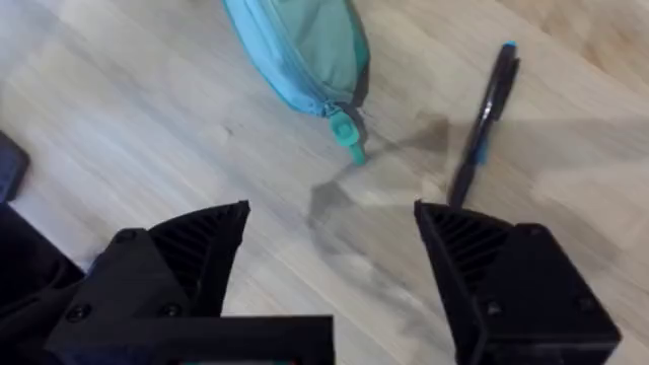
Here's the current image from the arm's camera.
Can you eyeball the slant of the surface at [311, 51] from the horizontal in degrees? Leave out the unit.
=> 63
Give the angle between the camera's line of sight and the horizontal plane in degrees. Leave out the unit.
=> 73
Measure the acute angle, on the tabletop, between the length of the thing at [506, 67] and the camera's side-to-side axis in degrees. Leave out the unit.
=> 74
